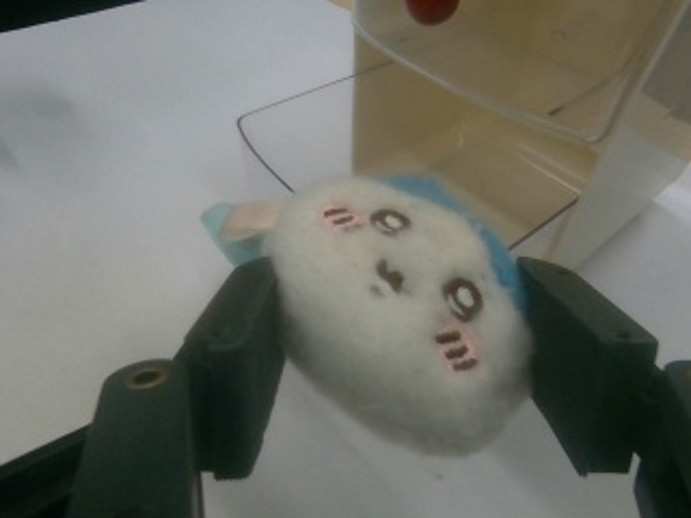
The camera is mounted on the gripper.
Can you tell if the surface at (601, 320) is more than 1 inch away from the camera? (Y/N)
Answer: Y.
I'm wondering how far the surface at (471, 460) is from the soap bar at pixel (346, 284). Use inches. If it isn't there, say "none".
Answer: none
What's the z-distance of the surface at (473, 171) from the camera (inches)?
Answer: The camera sees the surface at (473, 171) at a depth of 11.1 inches.
